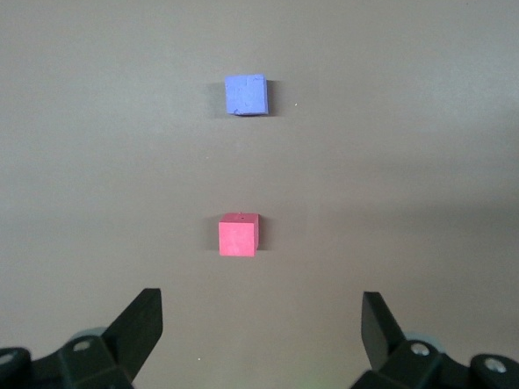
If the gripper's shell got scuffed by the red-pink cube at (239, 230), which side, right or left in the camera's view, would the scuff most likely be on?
Left

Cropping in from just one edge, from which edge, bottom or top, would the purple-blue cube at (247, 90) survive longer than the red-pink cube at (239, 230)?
Bottom

